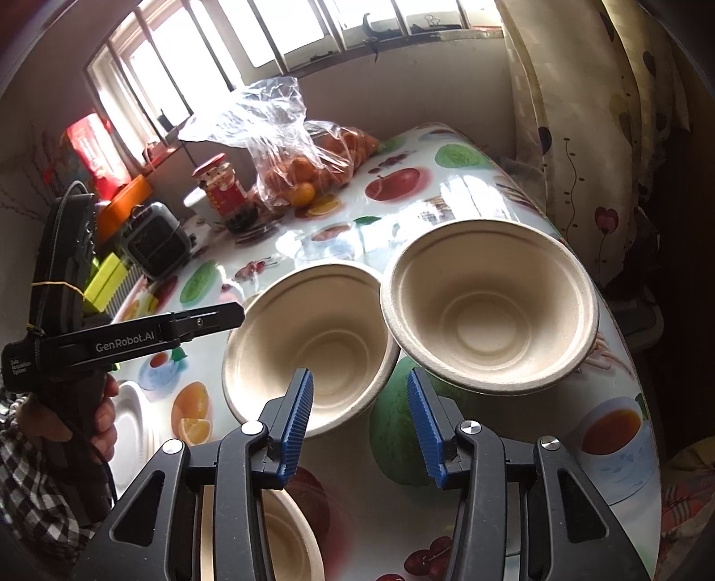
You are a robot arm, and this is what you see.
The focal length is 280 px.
Operator: please estimate depth for point (153, 302)
(A) 16.2 inches
(B) 28.2 inches
(C) 9.3 inches
Robot: (A)
Operator: Given point (374, 209) and point (353, 468), return the one farther from the camera.
(A) point (374, 209)
(B) point (353, 468)
Robot: (A)
Operator: What's the z-distance of point (160, 216) from the camera?
(A) 15.5 inches
(B) 7.9 inches
Robot: (A)
